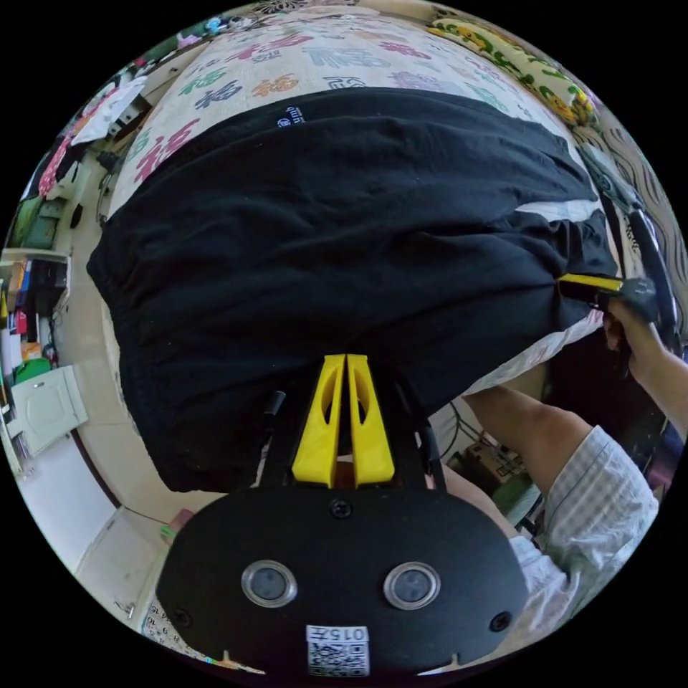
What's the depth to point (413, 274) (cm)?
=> 13.8
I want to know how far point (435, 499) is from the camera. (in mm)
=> 46
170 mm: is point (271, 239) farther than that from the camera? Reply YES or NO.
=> NO
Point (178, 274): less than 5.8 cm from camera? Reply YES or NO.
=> NO
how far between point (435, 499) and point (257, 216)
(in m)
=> 0.176
